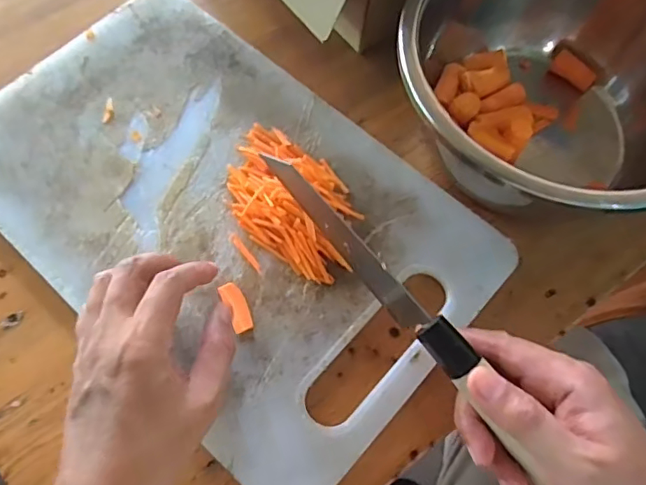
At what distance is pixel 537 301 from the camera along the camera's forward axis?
1.280ft

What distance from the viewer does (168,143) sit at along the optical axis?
1.392 feet

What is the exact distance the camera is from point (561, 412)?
0.28 metres

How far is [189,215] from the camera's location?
399mm

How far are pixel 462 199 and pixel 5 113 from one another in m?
0.37

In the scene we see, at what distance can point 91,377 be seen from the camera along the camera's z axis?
0.28 m

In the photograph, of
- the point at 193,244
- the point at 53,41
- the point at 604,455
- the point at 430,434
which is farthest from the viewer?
the point at 53,41

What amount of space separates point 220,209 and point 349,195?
0.322 feet

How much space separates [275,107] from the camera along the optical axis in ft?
1.45

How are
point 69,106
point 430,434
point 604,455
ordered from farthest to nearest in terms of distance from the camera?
1. point 69,106
2. point 430,434
3. point 604,455

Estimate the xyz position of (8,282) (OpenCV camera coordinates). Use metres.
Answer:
(-0.230, 0.029, 0.384)

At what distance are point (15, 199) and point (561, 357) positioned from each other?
38.6cm

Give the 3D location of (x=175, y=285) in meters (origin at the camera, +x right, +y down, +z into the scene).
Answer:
(-0.084, 0.024, 0.303)

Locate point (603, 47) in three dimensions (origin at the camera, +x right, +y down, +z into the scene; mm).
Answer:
(229, -159, 445)

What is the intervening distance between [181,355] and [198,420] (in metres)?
0.07

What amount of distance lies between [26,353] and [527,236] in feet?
1.21

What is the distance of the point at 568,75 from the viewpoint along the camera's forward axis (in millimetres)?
472

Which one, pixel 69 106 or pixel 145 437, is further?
pixel 69 106

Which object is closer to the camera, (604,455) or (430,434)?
(604,455)

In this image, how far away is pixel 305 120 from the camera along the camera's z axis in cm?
43.6

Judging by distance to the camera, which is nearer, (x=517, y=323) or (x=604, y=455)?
(x=604, y=455)

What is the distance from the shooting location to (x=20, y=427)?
344 millimetres

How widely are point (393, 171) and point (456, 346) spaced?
16.9 centimetres
